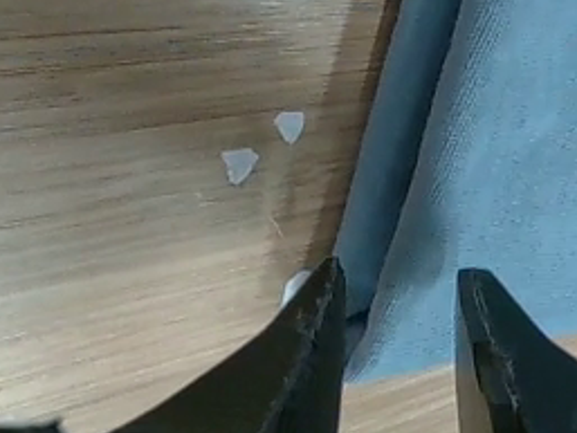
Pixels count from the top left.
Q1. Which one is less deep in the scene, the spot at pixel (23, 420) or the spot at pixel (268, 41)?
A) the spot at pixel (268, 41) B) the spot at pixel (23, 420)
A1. A

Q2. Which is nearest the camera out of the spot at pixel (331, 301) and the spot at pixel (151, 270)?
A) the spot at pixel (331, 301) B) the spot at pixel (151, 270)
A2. A

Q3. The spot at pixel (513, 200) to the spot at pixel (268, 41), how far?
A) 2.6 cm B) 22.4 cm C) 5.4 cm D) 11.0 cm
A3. C

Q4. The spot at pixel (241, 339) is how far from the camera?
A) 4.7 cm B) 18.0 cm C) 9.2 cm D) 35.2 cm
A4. B

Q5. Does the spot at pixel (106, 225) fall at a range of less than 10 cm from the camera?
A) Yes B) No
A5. B

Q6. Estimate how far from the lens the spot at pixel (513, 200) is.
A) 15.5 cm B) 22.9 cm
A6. A

